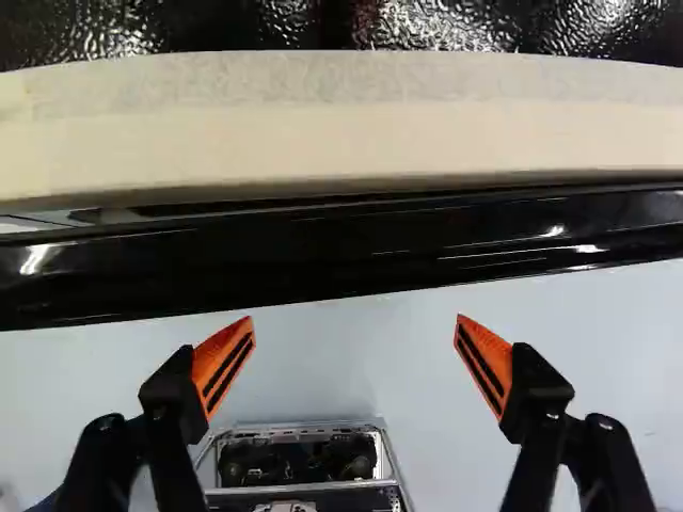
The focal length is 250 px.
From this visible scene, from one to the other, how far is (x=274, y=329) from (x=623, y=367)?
4.490ft

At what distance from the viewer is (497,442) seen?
94.8 centimetres

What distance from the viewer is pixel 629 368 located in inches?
38.97

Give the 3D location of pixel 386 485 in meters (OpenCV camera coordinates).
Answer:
(0.082, 0.517, 0.598)

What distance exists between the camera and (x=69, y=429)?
0.830 m

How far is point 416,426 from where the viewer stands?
928mm

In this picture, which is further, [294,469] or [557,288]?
[557,288]

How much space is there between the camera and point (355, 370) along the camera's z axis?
0.909m

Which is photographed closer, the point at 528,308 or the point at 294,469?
the point at 294,469

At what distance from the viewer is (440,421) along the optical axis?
935mm

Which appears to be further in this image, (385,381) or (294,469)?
(385,381)

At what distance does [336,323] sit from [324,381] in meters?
0.207

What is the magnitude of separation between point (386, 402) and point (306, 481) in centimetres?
34.4

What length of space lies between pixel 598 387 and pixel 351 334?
0.998 m

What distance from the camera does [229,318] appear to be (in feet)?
2.848

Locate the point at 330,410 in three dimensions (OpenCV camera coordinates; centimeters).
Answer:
(-7.8, 50.7, 90.3)

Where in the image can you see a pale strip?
(352,133)

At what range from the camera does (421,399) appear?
36.57 inches
